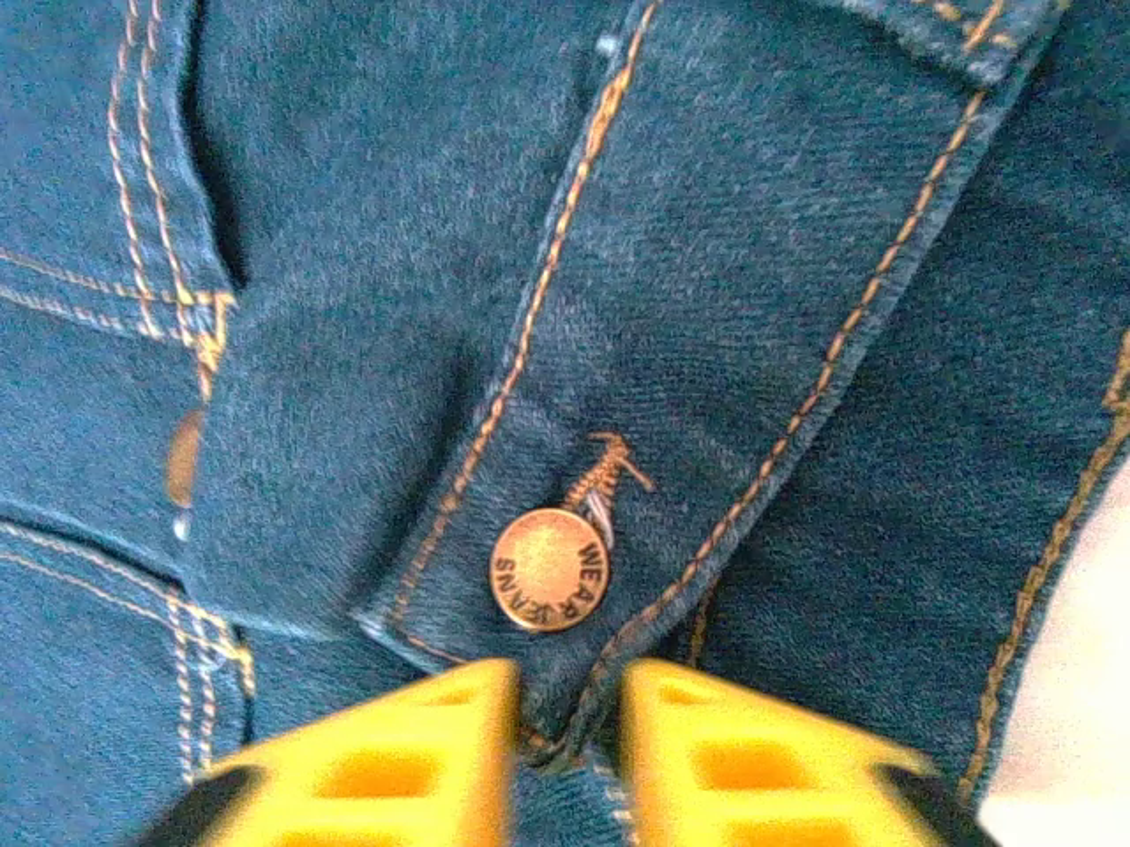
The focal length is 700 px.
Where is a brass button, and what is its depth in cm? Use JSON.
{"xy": [551, 569], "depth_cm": 8.8}
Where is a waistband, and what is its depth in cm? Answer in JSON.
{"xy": [583, 706], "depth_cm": 8.9}
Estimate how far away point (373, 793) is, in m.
0.072
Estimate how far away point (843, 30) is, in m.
0.081
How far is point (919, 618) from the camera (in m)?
0.087
